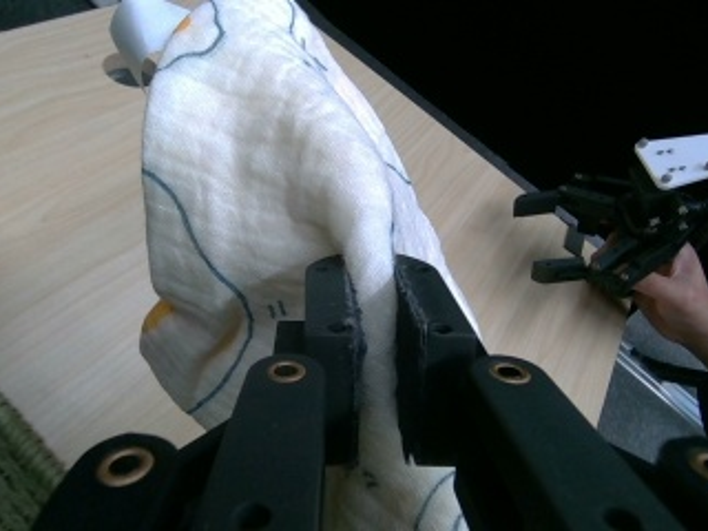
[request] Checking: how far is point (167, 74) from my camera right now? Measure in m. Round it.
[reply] 0.09 metres
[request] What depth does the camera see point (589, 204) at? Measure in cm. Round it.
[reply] 45 centimetres
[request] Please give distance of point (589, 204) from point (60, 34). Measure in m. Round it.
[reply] 0.50 metres
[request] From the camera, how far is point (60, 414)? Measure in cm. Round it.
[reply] 26 centimetres
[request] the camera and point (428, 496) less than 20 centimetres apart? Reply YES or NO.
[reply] YES
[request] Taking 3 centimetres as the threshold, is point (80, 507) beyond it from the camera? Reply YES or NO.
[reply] YES
